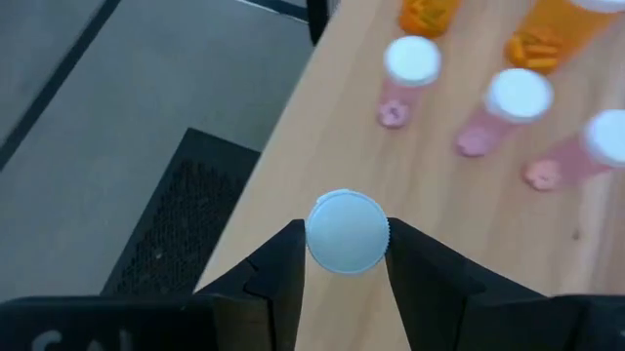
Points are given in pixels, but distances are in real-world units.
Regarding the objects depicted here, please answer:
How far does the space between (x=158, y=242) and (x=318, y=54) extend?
1.758 ft

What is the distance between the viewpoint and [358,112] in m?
0.216

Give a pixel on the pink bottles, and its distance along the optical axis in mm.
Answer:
[405,80], 156 mm

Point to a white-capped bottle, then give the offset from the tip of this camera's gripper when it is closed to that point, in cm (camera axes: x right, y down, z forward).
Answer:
[347, 231], offset (0.0, -0.3, -1.3)

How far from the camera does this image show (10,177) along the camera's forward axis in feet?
4.084

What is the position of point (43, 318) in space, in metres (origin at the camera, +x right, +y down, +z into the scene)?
(-0.031, 0.016, 0.036)

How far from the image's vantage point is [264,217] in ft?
0.653

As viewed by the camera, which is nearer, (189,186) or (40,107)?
(189,186)

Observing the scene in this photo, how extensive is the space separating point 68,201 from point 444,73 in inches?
56.56

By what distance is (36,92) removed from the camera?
135.7 centimetres

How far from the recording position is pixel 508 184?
0.644 feet

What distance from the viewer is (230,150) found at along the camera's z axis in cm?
65.5

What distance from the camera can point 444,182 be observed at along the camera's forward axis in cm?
19.9

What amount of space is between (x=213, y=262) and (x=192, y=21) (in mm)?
1507

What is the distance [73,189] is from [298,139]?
1.366 metres

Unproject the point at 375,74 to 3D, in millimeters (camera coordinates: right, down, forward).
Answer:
(42, -73, 223)

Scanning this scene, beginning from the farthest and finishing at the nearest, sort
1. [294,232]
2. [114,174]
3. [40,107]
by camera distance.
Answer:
[40,107]
[114,174]
[294,232]

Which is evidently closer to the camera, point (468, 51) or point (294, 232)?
point (294, 232)

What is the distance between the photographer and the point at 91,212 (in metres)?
1.182
